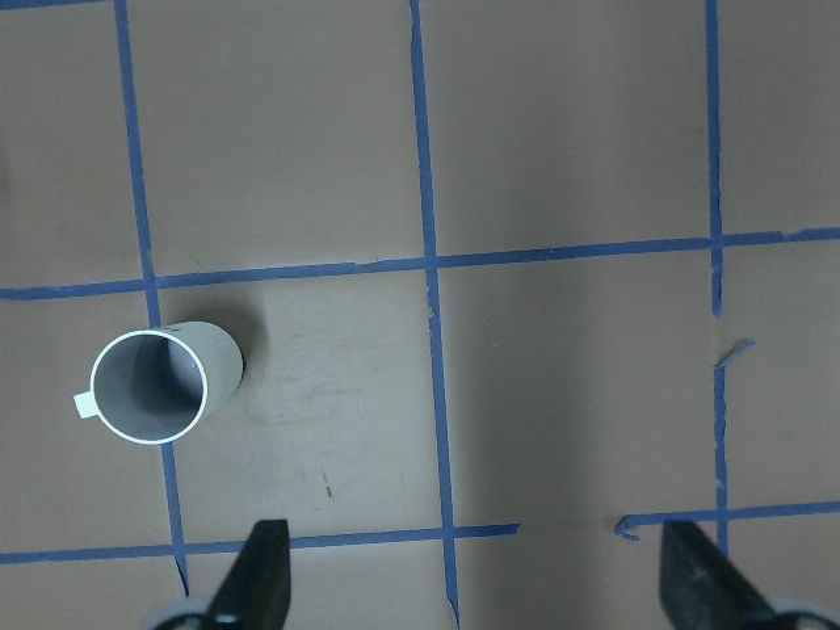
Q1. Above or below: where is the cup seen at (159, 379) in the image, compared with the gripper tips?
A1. above

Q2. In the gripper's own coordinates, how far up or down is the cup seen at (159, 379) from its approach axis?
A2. down 3.4 cm

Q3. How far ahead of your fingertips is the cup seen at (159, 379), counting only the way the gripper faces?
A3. 35.6 cm

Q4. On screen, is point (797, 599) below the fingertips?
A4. yes

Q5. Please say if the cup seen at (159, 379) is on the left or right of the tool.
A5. left

